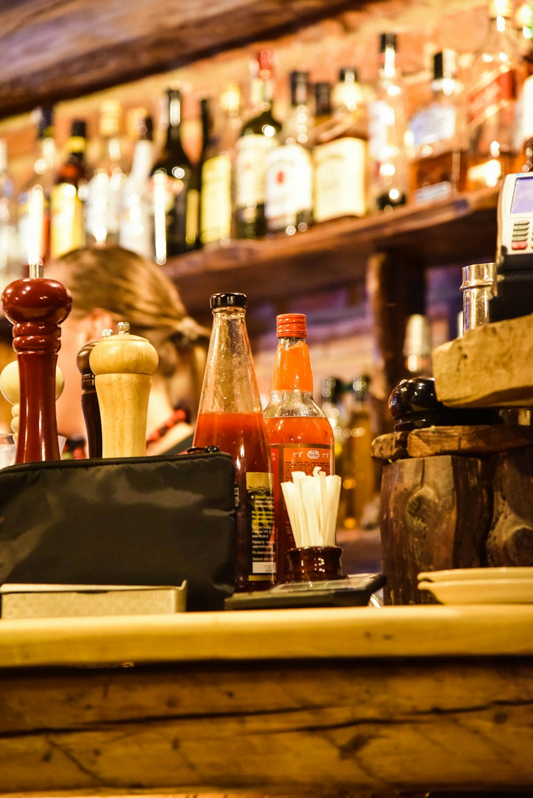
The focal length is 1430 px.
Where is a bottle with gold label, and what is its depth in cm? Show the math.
Position in the image: (256, 153)
Opposite edges: (247, 238), (267, 49)
Size in pixels = √((267 - 247)² + (238 - 49)²) = 190 px
Actual size ≈ 34.8 cm
Depth = focal length × actual size / size in pixels = 1430 × 34.8 / 190 = 261.9 cm
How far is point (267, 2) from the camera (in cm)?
277.3
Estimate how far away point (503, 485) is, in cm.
121.4
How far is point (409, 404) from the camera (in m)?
1.278
